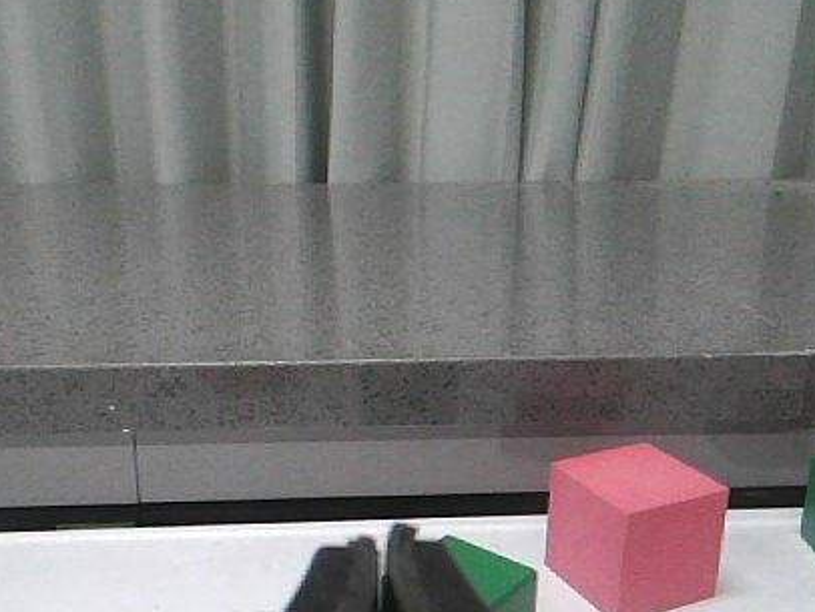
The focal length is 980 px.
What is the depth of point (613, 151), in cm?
114.0
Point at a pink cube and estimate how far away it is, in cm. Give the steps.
Pixel: (639, 518)
Endpoints: (548, 528), (722, 537)
Span in pixels = sqrt((722 - 548)**2 + (537 - 528)**2) = 174 px
Actual span ~ 8.4 cm
Distance = focal length * actual span / span in pixels = 980 * 8.4 / 174 = 47.3 cm
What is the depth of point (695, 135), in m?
1.15
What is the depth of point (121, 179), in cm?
113.8
